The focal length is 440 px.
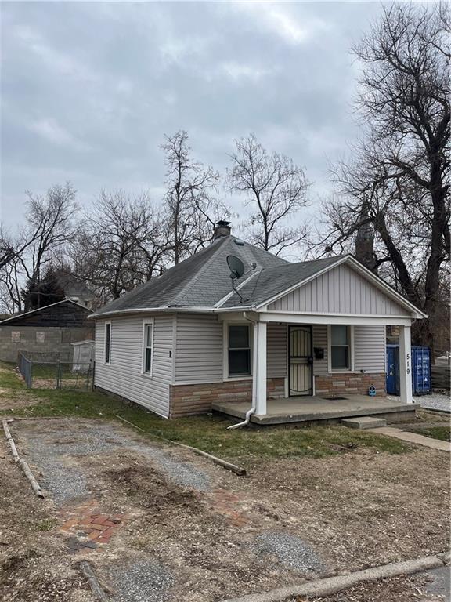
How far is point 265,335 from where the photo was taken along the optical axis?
9062 millimetres

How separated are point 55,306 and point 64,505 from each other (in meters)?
25.2

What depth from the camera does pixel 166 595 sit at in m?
3.01

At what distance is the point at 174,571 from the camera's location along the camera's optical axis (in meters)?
3.33

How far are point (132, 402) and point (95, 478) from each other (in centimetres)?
683

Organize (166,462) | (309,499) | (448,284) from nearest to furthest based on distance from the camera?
(309,499), (166,462), (448,284)

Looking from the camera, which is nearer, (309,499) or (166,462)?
(309,499)

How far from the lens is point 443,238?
17.8 metres

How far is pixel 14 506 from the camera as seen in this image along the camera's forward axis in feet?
14.8

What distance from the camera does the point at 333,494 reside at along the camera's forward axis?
17.2 ft

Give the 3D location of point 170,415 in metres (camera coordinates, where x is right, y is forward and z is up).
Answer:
(-1.25, 9.88, -2.58)

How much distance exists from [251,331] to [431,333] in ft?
38.1

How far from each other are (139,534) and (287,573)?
1.39m

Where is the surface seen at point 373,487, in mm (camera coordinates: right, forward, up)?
(1871, 5527, -2358)

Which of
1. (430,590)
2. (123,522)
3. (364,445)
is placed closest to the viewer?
(430,590)

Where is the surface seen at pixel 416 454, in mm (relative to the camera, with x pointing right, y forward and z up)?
(3167, 7242, -2543)

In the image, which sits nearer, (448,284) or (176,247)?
(448,284)

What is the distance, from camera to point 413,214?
56.9ft

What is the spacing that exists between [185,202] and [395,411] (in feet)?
68.8

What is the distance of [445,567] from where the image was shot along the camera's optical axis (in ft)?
11.7

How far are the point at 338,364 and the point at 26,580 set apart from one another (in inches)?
404

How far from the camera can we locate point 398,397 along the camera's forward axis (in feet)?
47.1

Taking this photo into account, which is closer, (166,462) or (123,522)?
(123,522)
